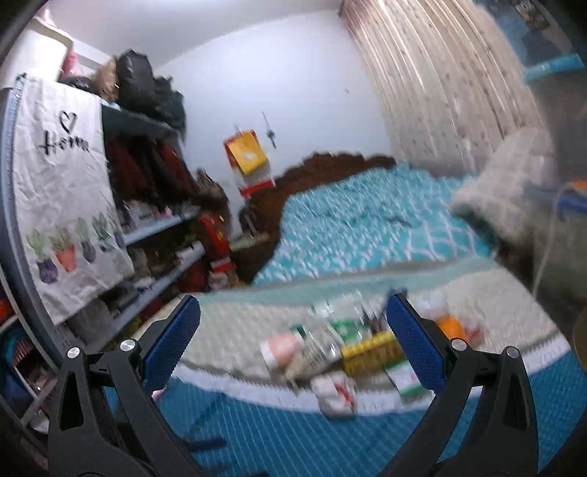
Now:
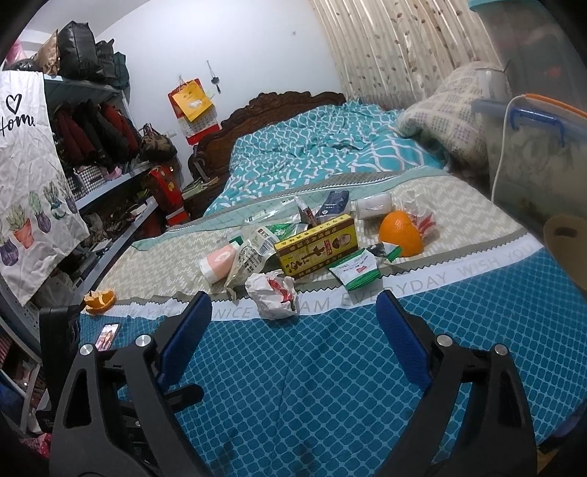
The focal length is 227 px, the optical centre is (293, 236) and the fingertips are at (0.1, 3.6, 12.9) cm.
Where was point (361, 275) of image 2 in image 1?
[414, 383]
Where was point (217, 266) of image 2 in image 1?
[279, 355]
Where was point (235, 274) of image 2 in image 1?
[298, 367]
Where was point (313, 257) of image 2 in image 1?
[374, 361]
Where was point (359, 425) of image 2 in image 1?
out of view
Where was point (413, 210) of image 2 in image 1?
[466, 321]
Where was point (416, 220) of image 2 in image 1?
[468, 331]
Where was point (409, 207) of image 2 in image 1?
[463, 317]
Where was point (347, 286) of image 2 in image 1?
[400, 392]
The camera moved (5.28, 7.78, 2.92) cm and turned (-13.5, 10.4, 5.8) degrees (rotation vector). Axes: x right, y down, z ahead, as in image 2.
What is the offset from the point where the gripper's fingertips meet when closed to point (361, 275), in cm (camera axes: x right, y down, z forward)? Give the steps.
Same point in image 1: (414, 383)
Lens distortion: too large to triangulate
Depth by eye: about 25.8 cm
Right of the camera: about 8.1 cm
Down from the camera: about 4.7 cm
From the fingertips = (right, down, depth) - fingertips = (8.1, 4.7, 25.8) - (0.1, 3.6, 12.9) = (8.0, 1.1, 12.9) cm
If I closed now, would that point be between the fingertips? no
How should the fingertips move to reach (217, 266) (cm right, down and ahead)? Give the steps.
Same point in image 1: (279, 355)
Lens distortion: too large to triangulate
Depth by eye: about 36.1 cm
Right of the camera: about -12.6 cm
Down from the camera: about 5.1 cm
From the fingertips = (right, down, depth) - fingertips = (-12.6, 5.1, 36.1) - (0.1, 3.6, 12.9) = (-12.7, 1.5, 23.2) cm
If I closed now, would that point be between the fingertips? no
